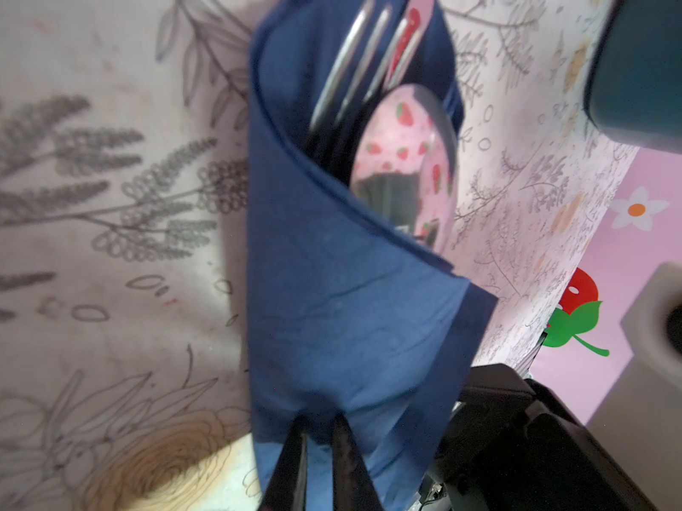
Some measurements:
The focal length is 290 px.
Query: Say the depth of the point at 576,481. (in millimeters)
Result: 109 millimeters.
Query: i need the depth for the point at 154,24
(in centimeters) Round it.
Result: 4 centimeters.
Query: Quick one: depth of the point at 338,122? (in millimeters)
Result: 65 millimeters.
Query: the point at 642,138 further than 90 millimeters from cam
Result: Yep.
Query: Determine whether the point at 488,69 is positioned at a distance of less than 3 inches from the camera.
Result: Nope.
